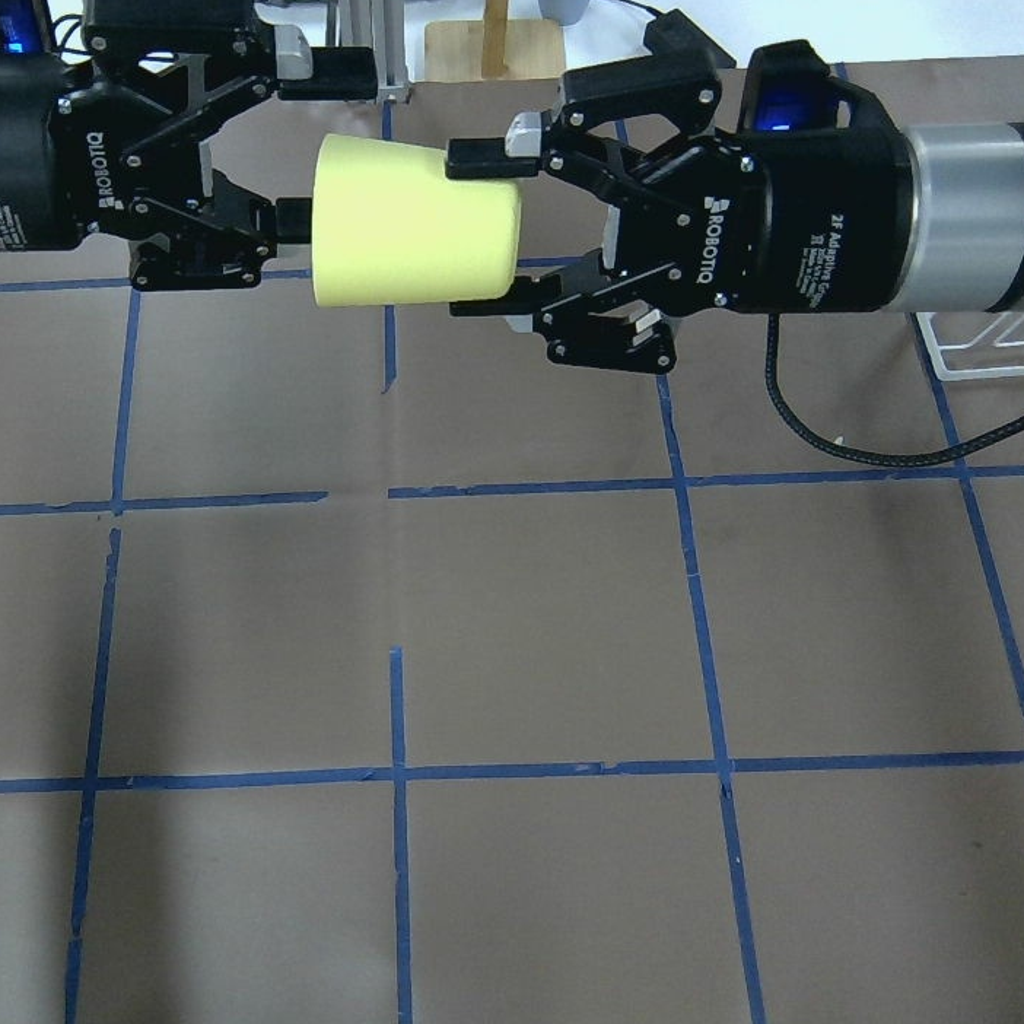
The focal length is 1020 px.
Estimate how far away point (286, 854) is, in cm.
76.8
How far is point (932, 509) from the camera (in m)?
0.849
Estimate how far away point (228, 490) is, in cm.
89.7
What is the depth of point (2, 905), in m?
0.763
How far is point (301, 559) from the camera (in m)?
0.864
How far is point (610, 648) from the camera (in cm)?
81.7
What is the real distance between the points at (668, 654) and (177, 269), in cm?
53.3
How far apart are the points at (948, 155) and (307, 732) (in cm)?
58.2
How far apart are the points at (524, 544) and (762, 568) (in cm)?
19.4
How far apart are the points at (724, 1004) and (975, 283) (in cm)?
52.7
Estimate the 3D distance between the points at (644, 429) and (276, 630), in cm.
36.6
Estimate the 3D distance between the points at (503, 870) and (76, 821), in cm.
32.6
